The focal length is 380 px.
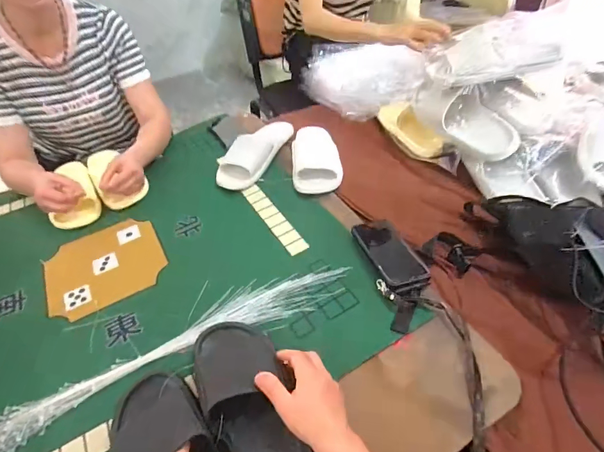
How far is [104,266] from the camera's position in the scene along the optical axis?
733 mm

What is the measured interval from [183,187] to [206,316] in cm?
38.0

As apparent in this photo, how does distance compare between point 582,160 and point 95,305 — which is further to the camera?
point 582,160

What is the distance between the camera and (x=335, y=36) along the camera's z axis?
116.0 cm

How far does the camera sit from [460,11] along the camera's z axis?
47.71 inches

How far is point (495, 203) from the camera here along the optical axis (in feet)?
2.25

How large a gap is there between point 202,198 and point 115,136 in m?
0.49

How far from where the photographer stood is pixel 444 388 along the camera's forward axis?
1.616 feet

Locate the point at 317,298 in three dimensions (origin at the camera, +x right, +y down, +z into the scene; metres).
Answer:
(0.026, 0.119, 0.617)

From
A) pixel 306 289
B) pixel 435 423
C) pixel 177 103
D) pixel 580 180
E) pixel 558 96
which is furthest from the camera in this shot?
pixel 177 103

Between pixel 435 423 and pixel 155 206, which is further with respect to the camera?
pixel 155 206

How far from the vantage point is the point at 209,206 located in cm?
82.4

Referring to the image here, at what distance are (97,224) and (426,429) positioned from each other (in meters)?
0.75

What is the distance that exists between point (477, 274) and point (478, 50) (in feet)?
1.61

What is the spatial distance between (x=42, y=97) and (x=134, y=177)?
398 mm

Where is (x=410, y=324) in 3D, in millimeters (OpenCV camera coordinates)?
(161, 147, 559)

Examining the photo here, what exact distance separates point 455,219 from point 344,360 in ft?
1.17

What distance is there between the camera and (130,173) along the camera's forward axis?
33.37 inches

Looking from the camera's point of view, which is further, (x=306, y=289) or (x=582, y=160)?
(x=582, y=160)

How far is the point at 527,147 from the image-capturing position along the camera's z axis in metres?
0.78

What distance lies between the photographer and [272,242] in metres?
0.76

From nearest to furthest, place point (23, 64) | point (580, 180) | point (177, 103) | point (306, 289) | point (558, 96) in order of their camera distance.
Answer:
1. point (306, 289)
2. point (580, 180)
3. point (558, 96)
4. point (23, 64)
5. point (177, 103)

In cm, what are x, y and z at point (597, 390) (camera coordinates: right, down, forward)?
(37.8, 21.0, 48.0)
